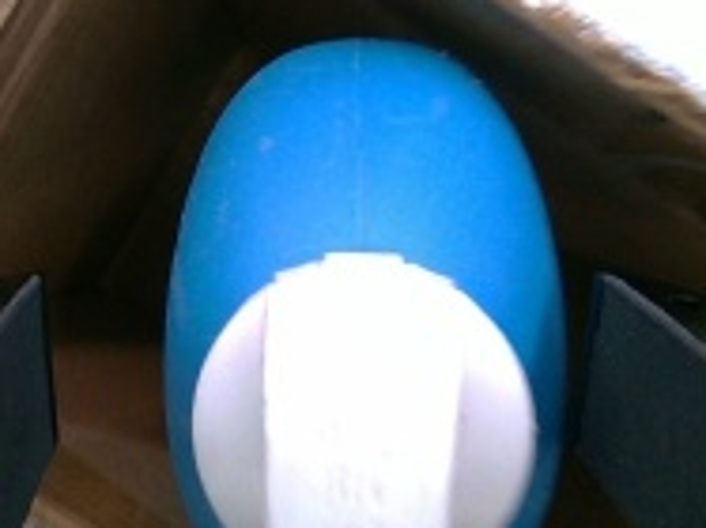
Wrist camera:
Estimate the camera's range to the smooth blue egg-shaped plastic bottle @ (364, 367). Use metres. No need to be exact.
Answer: ~0.09 metres
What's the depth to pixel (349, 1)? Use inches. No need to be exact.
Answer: ~6 inches
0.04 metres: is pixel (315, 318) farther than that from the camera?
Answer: yes
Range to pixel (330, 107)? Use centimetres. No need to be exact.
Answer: ~10 centimetres
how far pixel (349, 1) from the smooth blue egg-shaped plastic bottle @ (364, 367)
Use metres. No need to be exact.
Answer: ~0.09 metres
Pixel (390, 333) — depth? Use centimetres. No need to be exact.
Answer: ~9 centimetres
